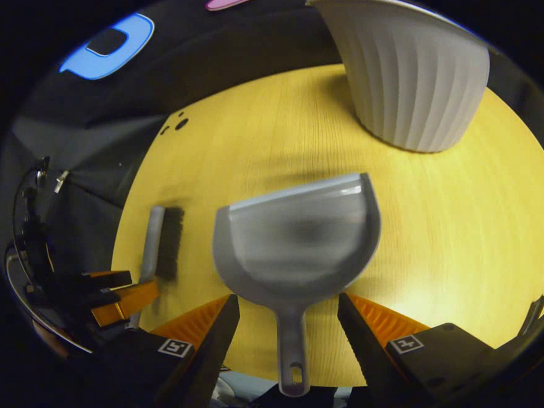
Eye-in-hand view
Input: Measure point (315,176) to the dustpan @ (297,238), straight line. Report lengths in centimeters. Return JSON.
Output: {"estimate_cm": 10.4}
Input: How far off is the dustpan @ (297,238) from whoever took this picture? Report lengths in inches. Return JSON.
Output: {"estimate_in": 9.5}
